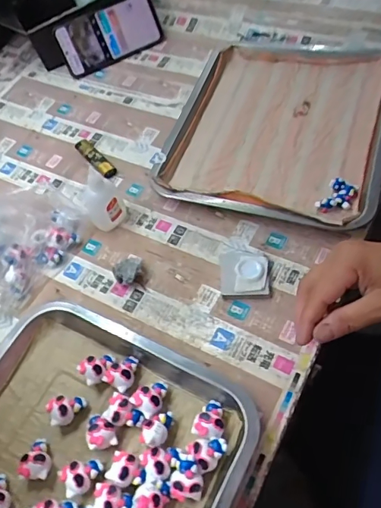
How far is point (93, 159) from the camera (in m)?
0.622
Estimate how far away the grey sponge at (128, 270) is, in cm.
51.7
